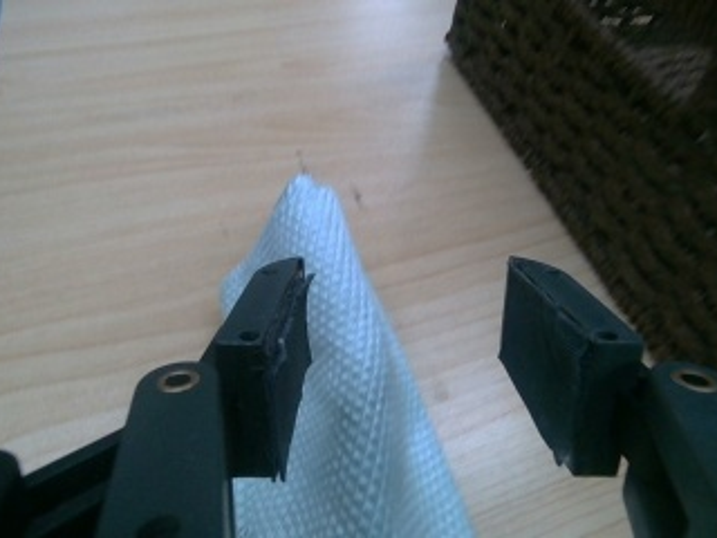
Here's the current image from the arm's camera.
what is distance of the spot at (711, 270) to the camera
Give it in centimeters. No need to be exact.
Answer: The camera is 17 cm from the spot at (711, 270).
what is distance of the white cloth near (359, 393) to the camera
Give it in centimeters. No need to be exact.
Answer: The camera is 14 cm from the white cloth near (359, 393).
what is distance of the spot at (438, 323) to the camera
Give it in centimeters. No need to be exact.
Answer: The camera is 19 cm from the spot at (438, 323).
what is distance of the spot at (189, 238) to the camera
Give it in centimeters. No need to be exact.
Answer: The camera is 21 cm from the spot at (189, 238).
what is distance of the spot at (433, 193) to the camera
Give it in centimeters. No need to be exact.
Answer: The camera is 24 cm from the spot at (433, 193).
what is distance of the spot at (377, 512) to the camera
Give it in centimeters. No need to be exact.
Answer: The camera is 13 cm from the spot at (377, 512).
